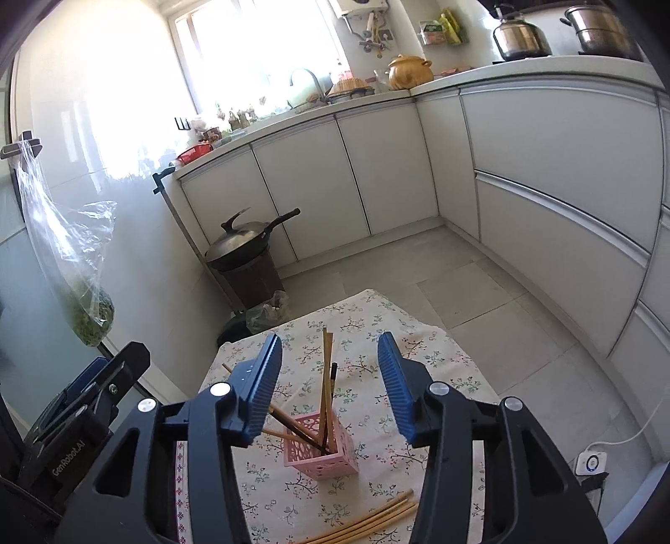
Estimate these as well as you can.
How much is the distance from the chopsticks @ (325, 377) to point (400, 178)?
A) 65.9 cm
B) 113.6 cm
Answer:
B
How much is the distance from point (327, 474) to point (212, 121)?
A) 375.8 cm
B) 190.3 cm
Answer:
B
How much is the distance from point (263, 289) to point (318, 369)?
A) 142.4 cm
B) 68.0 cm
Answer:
B
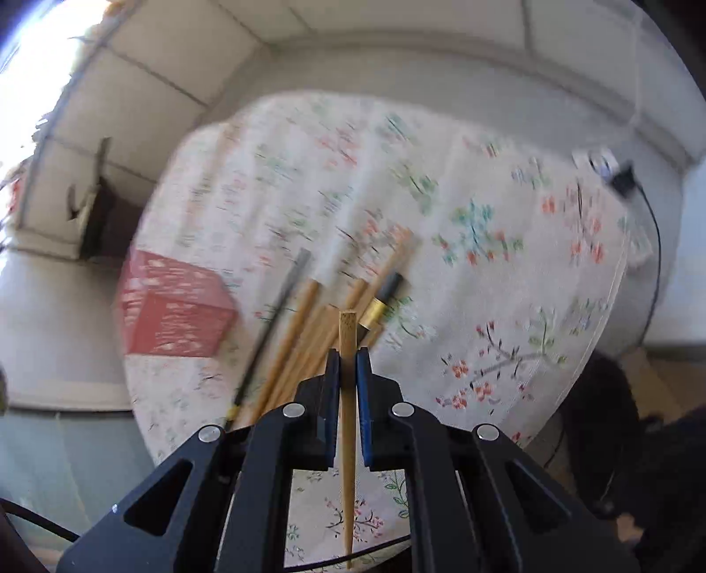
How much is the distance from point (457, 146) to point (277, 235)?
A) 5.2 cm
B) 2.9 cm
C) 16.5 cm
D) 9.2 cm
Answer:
C
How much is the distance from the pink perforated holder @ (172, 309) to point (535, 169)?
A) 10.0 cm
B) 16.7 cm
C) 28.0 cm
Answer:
C
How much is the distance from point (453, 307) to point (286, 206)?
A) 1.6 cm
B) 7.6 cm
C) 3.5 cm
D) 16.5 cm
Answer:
D
